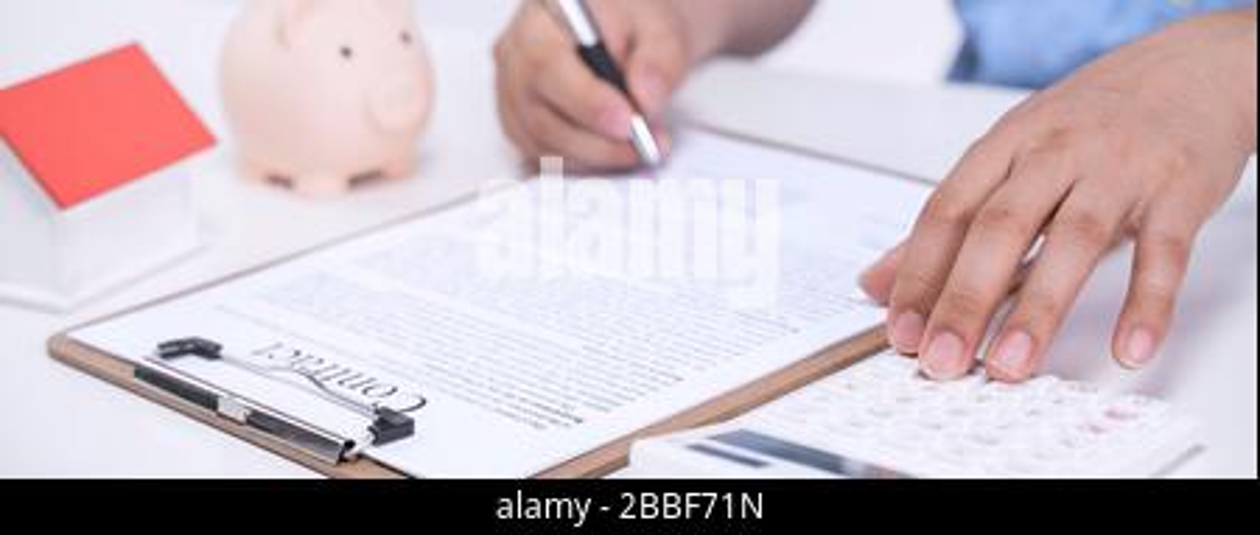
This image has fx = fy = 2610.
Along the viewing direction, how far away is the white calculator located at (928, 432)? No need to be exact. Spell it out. seven hundred ninety-two millimetres
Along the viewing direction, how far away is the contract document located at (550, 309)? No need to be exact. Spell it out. nine hundred seven millimetres
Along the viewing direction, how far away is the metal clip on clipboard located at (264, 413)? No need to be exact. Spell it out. eight hundred ten millimetres
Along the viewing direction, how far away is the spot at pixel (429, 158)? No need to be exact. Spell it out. one thousand one hundred thirty-four millimetres
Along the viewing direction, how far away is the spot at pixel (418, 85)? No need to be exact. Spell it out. one thousand sixty-seven millimetres
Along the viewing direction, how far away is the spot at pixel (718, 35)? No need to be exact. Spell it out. one thousand two hundred sixty-nine millimetres
